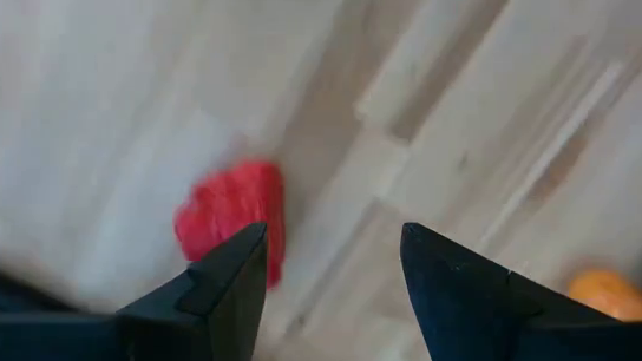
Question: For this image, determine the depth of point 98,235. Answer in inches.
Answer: 10.0

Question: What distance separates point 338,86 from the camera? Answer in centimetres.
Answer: 23.5

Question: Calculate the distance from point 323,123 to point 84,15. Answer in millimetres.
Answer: 155

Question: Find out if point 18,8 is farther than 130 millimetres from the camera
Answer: yes

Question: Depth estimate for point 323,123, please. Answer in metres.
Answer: 0.241

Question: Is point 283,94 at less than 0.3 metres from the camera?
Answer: yes

